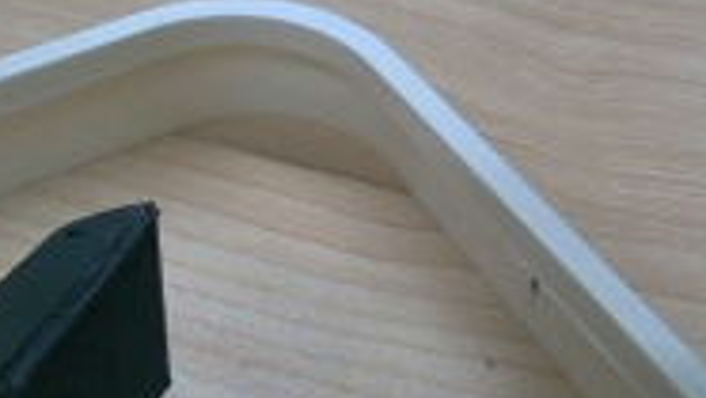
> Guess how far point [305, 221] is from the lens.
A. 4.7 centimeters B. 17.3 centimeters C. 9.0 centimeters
B. 17.3 centimeters
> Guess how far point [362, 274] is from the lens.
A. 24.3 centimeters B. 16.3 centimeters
B. 16.3 centimeters
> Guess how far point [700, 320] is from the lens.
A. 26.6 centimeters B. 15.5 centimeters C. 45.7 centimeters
B. 15.5 centimeters
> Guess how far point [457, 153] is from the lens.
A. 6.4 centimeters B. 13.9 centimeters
B. 13.9 centimeters
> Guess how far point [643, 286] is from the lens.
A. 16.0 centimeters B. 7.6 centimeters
A. 16.0 centimeters
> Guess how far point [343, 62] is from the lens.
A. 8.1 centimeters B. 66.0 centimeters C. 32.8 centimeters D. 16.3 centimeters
D. 16.3 centimeters
